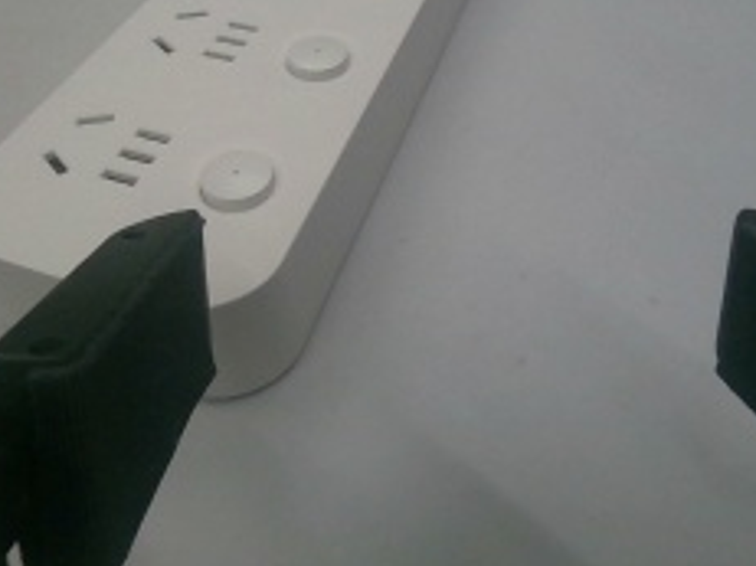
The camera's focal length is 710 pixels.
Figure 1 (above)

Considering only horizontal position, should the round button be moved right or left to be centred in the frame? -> right
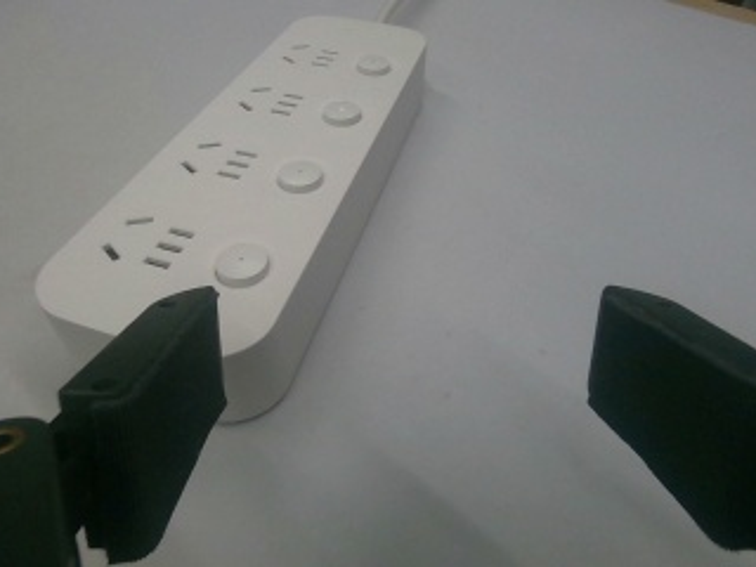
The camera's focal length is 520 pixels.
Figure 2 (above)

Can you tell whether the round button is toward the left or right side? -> left
